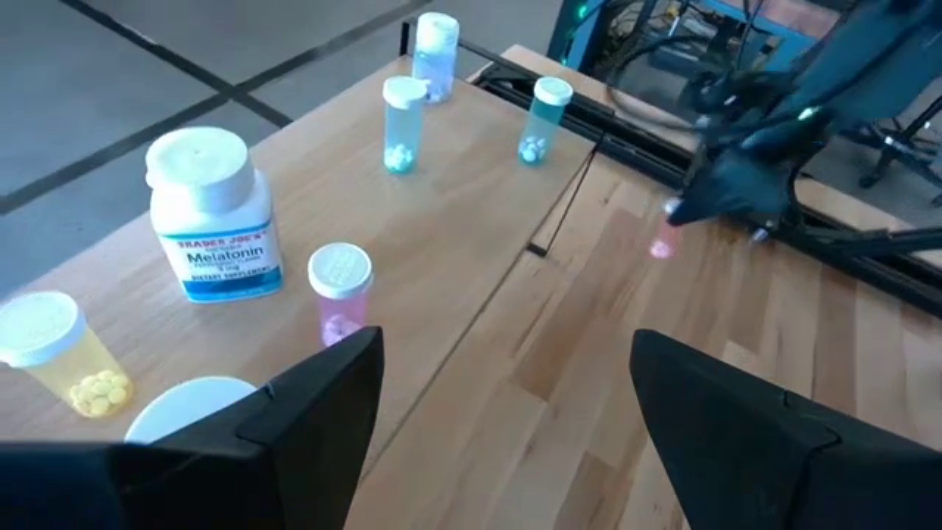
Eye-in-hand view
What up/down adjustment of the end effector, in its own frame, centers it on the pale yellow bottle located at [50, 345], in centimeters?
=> Down 2.4 centimeters
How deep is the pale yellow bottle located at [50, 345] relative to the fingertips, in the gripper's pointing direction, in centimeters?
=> 4.6 centimeters
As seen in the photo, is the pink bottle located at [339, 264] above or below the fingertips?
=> Above
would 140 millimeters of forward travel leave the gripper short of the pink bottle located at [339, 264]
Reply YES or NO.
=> NO
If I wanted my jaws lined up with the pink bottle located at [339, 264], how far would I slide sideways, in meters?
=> Left 0.069 meters
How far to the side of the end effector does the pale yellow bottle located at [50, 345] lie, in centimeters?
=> Left 15.6 centimeters
